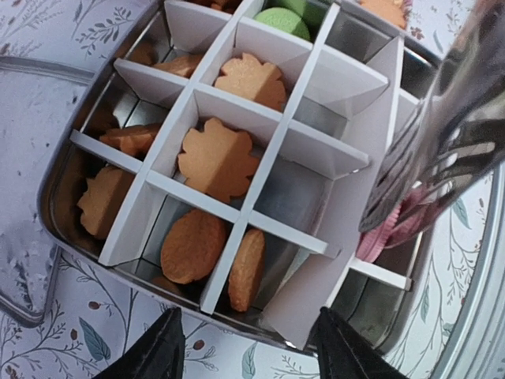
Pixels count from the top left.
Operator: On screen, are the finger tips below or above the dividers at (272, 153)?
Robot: Below
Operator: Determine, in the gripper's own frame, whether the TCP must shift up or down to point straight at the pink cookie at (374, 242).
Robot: Up
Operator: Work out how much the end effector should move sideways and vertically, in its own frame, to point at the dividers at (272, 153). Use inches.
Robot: 0.3 in right, 2.0 in up
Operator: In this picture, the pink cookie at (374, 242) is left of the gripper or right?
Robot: Right
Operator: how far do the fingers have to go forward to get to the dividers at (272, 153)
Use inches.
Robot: 1.7 in
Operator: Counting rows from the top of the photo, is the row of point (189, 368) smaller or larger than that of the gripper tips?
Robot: Larger
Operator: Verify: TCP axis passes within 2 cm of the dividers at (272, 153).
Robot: No
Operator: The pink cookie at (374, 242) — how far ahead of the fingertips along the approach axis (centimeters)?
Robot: 1.4 cm
